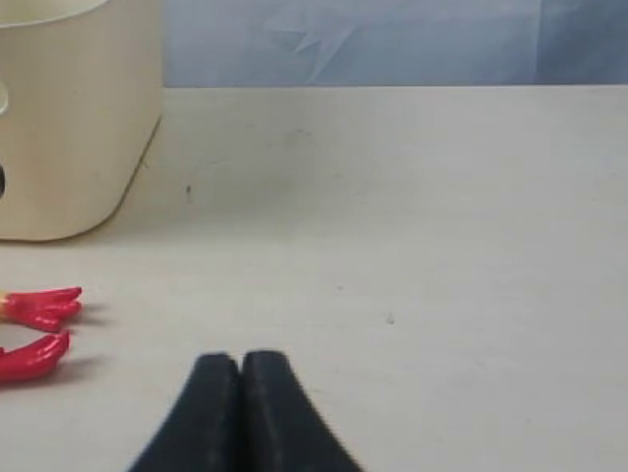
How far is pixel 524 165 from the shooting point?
57.5 centimetres

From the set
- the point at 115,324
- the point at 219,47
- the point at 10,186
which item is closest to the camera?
the point at 115,324

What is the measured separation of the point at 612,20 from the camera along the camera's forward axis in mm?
761

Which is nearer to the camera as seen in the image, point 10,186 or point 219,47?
point 10,186

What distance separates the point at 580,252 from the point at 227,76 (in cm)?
43.5

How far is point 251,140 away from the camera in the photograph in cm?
60.4

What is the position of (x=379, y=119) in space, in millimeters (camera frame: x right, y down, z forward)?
(52, -94, 635)

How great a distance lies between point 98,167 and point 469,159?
26.7 centimetres

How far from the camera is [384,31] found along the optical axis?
0.77 metres

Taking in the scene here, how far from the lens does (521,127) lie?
0.63 m

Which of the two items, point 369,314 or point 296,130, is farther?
point 296,130

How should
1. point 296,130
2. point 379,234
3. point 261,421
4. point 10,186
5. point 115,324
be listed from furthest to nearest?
point 296,130 > point 379,234 > point 10,186 > point 115,324 > point 261,421

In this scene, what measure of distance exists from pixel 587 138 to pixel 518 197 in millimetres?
110

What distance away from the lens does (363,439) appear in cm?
36.0

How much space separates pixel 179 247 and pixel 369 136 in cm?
19.9

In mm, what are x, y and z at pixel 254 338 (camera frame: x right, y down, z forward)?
(-31, 53, 412)

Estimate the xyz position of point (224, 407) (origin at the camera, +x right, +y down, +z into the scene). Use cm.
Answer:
(-1.1, 2.1, 9.7)

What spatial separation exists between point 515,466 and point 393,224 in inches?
7.49

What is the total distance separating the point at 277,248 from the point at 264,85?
362 mm

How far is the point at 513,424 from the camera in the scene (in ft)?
1.22

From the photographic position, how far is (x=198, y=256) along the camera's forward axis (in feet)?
1.55

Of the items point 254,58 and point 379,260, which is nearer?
point 379,260

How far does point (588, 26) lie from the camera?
76.4 cm
